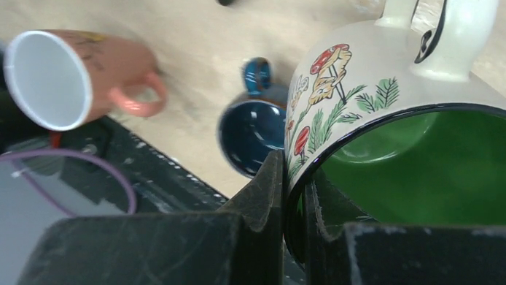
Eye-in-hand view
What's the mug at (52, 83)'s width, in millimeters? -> 76 mm
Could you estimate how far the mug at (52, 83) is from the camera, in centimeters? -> 28.6 cm
